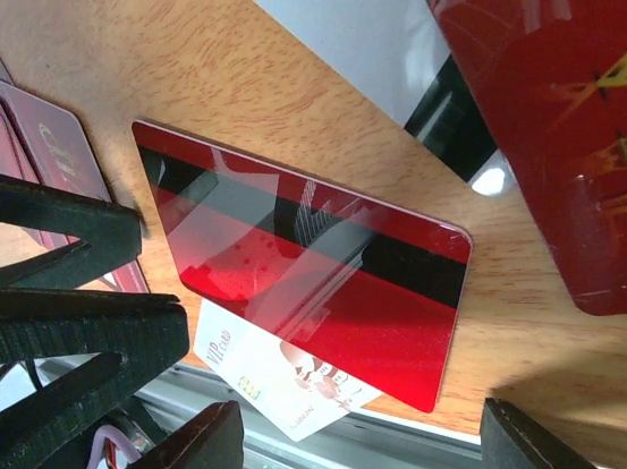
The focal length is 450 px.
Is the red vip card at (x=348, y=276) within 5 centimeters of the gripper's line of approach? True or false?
True
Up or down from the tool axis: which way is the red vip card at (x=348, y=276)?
Up
